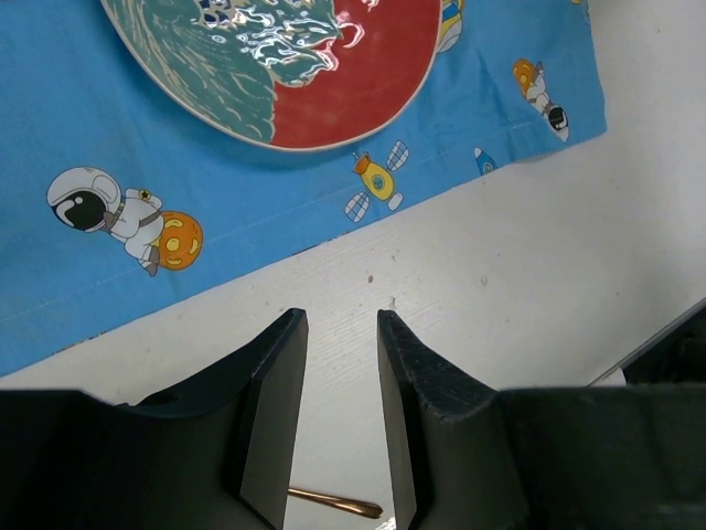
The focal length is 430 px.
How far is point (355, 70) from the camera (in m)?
0.288
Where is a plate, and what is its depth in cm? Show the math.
Pixel: (282, 74)
Opposite edges: (150, 75), (426, 75)
Apparent span = 426 - 150 = 276 px
Physical span ≈ 17.4 cm
Depth = focal length * physical span / apparent span = 430 * 17.4 / 276 = 27.1 cm
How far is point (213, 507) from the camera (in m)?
0.066
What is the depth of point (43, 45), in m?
0.226
